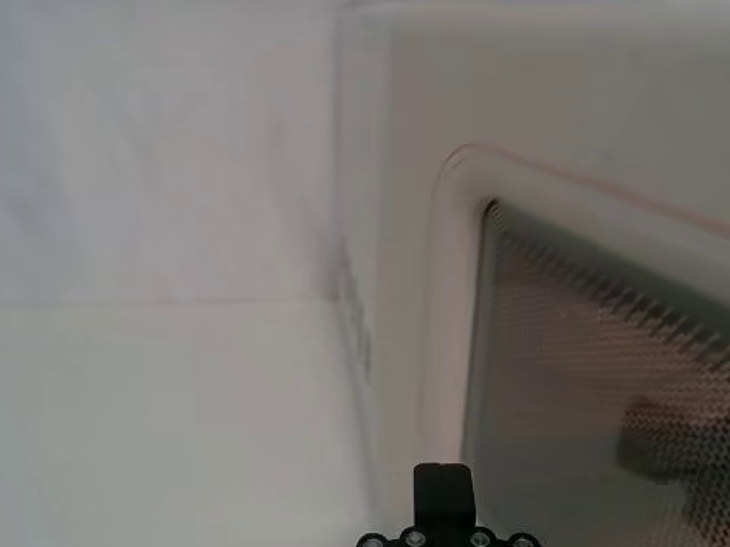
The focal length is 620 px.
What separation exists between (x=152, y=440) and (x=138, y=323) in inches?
6.76

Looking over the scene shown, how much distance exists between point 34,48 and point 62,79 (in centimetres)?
2.8

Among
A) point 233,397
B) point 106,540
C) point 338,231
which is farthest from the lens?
point 338,231

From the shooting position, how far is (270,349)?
49.3 cm

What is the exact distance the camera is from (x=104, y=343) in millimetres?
497

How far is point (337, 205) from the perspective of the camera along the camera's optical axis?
1.797ft

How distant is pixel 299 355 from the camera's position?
1.592ft

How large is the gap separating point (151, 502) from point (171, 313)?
24.0cm

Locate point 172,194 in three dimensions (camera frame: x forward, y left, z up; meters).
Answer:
(0.534, 0.163, 0.068)

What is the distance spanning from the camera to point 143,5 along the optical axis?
472 millimetres

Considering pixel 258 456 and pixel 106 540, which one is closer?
pixel 106 540

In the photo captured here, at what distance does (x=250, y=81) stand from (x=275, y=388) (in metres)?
0.246

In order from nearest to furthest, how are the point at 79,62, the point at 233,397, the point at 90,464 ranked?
the point at 90,464 → the point at 233,397 → the point at 79,62

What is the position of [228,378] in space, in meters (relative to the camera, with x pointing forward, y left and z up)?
(0.452, 0.098, -0.076)

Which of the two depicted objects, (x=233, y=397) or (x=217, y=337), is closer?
(x=233, y=397)

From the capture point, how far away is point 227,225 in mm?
550

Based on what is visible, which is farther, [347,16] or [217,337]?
[217,337]

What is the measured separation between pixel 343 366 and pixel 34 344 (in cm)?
24.1

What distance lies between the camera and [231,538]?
31.1 centimetres

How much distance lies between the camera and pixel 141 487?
0.346 metres

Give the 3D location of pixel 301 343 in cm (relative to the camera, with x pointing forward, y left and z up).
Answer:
(50.5, 5.1, -5.6)

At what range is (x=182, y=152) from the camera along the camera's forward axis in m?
0.521

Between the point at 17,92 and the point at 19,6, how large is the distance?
63 mm
